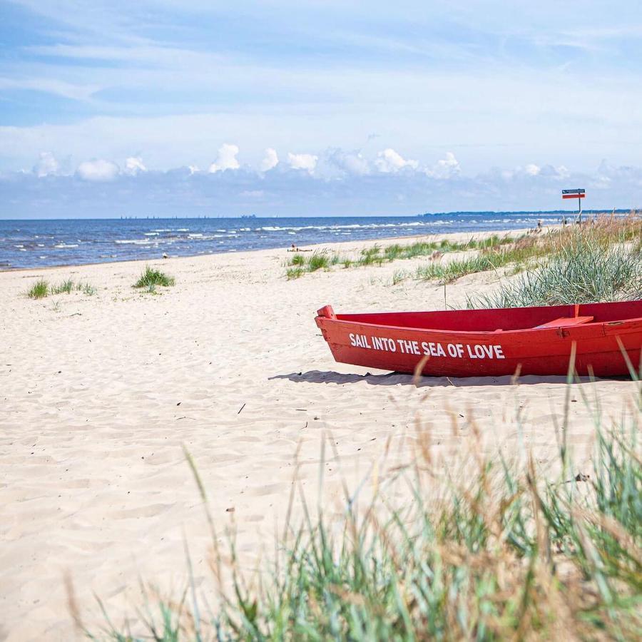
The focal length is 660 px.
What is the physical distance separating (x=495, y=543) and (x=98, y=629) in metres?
1.52

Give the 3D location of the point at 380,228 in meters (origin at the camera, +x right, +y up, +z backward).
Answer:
(6.47, 10.03, -71.50)

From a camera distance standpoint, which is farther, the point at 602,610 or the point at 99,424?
the point at 99,424

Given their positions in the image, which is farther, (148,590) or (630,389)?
(630,389)

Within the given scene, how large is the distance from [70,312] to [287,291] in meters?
4.11

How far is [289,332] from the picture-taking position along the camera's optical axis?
29.9 ft

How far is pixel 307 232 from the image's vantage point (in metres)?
64.4

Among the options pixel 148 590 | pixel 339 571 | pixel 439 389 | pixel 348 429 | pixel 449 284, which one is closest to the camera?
pixel 339 571

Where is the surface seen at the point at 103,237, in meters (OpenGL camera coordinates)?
(-17.77, 6.86, -53.88)

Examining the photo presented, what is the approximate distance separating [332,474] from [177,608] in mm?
1732

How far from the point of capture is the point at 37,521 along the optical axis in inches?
133

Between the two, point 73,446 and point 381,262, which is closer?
point 73,446

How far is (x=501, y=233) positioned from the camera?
35.0m

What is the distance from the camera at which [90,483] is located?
384cm

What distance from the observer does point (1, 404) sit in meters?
6.23

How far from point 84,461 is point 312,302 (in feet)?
24.7

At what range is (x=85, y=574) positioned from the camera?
2754 mm

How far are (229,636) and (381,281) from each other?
1175 centimetres

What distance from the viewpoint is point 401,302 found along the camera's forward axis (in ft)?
35.0

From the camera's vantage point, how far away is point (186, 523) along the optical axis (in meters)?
3.14

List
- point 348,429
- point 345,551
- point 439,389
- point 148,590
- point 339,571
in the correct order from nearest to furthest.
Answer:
point 339,571
point 345,551
point 148,590
point 348,429
point 439,389

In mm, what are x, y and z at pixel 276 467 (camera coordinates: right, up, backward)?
(-255, -839, -3770)

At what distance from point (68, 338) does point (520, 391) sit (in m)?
7.02
